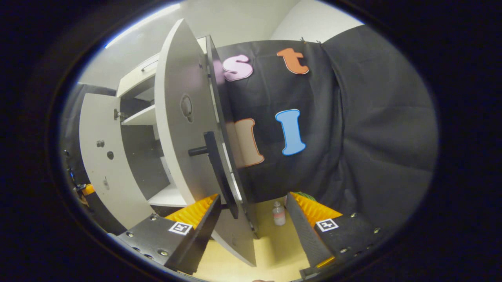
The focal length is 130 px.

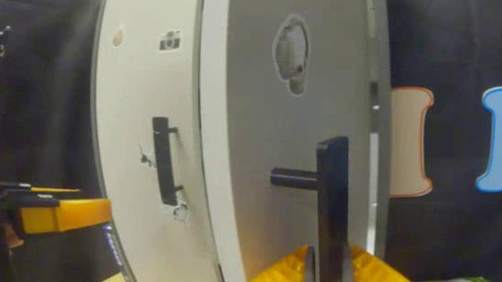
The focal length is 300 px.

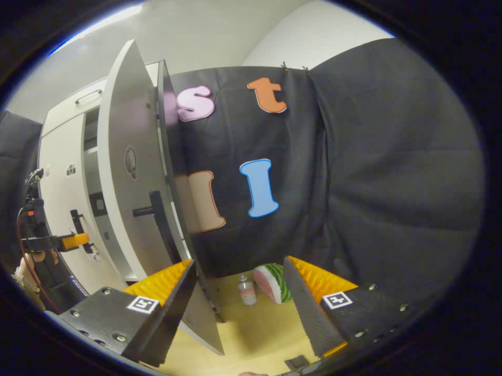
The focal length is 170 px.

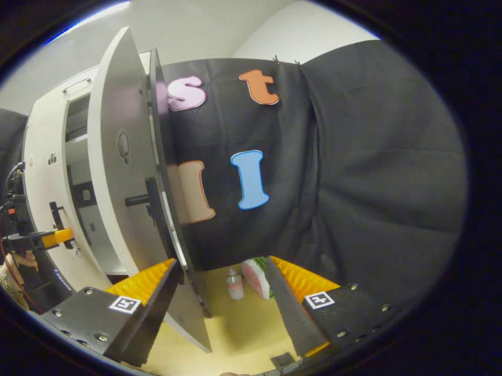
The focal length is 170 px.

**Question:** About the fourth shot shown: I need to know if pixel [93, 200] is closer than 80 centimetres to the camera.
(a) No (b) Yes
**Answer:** (b)

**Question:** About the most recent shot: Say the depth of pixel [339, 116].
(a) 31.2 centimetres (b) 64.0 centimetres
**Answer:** (b)

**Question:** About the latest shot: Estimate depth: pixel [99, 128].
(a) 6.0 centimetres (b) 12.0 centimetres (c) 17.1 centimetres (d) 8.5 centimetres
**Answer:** (d)

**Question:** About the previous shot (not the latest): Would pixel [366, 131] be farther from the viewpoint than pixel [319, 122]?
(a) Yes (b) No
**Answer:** (b)

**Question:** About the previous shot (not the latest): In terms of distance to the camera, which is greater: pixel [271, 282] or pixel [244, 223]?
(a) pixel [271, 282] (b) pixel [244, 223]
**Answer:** (b)

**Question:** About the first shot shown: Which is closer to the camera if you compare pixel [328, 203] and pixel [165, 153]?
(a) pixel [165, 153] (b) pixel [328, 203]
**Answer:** (a)

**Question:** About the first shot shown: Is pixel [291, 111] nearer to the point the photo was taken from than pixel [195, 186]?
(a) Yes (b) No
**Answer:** (b)

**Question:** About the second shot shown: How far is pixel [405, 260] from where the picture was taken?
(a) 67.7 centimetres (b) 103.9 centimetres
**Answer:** (a)

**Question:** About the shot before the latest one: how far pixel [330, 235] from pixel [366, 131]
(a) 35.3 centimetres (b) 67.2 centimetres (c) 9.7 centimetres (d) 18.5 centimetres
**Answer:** (b)

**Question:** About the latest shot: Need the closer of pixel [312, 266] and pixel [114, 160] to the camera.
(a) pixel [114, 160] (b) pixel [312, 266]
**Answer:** (a)

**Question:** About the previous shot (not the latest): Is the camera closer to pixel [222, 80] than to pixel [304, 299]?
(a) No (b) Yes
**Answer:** (a)

